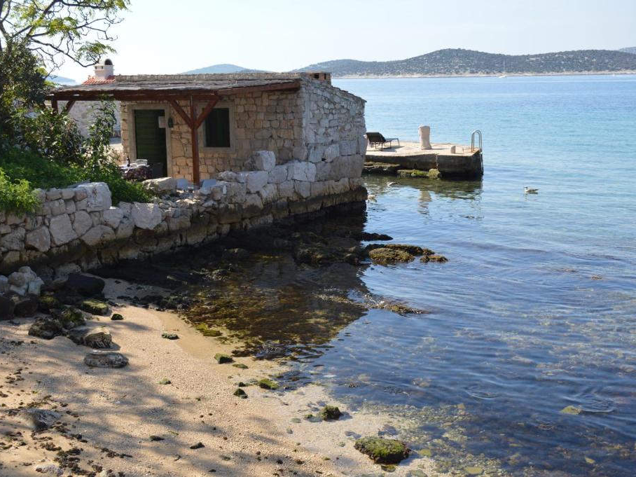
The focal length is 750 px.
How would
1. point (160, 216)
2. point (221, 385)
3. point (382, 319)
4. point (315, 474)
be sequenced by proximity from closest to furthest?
point (315, 474) → point (221, 385) → point (382, 319) → point (160, 216)

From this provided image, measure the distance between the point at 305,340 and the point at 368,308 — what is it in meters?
2.00

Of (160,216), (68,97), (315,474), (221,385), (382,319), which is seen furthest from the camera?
(68,97)

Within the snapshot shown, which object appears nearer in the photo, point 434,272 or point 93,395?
point 93,395

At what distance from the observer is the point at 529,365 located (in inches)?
394

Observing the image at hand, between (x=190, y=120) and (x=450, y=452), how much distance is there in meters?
11.8

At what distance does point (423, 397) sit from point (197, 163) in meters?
10.4

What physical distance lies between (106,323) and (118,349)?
111cm

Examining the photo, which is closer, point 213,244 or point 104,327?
point 104,327

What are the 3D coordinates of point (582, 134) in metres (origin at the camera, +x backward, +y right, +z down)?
(-52.98, 18.83, -7.43)

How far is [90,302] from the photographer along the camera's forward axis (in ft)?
37.4

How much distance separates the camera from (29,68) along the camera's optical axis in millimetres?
15910

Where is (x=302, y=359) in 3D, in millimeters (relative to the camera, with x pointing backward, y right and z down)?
(-10183, -214, 1651)

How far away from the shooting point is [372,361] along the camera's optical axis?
1018cm

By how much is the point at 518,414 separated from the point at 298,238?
9940 mm

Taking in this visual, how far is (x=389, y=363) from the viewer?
10.1 meters

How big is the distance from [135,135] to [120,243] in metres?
7.87

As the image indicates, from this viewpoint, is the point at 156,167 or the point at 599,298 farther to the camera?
the point at 156,167

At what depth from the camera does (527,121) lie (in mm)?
67194

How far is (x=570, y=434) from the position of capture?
8.00 m

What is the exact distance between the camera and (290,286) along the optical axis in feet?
45.9

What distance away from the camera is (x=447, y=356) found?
10.3m

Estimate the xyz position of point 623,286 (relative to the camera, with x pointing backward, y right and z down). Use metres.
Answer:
(-14.11, 5.79, 0.92)
